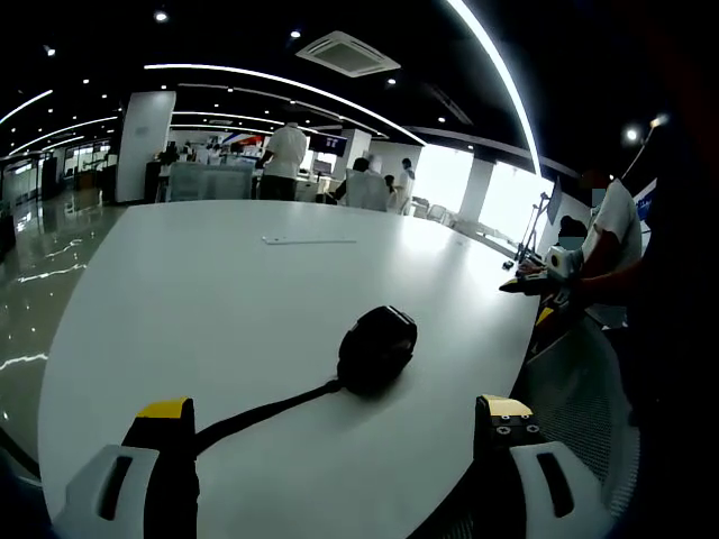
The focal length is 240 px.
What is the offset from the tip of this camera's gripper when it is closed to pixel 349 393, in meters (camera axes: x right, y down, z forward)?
(-0.001, 0.056, 0.118)

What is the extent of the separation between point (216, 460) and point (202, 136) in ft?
23.055

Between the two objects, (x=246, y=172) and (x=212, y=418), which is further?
(x=246, y=172)

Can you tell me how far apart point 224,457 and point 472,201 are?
20.086ft

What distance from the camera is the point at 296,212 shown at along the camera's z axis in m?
0.854

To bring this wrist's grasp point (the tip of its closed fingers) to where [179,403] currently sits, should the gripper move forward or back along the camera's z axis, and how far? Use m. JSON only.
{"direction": "back", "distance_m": 0.038}

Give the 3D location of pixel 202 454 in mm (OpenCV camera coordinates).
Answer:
(-120, 140, 132)

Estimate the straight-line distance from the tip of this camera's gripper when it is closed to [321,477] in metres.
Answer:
0.106

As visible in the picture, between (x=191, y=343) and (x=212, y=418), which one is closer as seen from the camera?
(x=212, y=418)

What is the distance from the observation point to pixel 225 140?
490.9cm

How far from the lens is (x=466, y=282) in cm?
60.3

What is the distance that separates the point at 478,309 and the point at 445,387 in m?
0.280

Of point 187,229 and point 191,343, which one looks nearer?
point 191,343

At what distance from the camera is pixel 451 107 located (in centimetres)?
340.2

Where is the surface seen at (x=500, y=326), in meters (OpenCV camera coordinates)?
(0.325, 0.088, 0.426)

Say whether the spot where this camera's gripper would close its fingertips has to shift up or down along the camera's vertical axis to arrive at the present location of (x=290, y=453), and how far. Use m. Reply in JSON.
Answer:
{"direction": "down", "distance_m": 0.083}

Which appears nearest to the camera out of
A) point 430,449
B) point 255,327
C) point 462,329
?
point 430,449

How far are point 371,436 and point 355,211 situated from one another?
104.4 cm

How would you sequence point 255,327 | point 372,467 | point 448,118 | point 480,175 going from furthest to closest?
point 480,175 > point 448,118 > point 255,327 > point 372,467

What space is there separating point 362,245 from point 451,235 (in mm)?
783

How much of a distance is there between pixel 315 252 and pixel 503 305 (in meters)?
0.504

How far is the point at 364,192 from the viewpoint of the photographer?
1.759 m

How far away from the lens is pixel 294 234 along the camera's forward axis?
0.633 metres

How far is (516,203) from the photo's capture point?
414.1 cm

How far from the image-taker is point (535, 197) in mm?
3750

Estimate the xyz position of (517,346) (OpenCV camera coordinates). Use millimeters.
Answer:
(333, 121, 369)

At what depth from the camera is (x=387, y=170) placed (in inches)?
248.26
